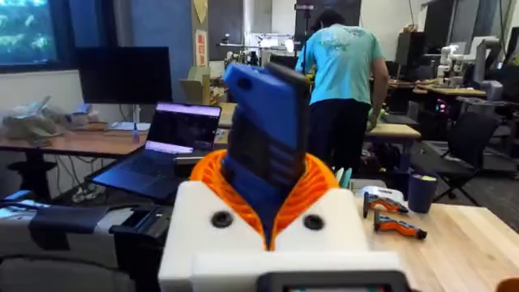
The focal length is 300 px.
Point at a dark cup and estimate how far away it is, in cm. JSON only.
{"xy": [420, 190], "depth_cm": 81.6}
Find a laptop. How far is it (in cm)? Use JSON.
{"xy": [184, 124], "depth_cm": 108.0}
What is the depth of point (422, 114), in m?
4.63
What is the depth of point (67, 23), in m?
2.79
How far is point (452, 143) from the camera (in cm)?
272.2
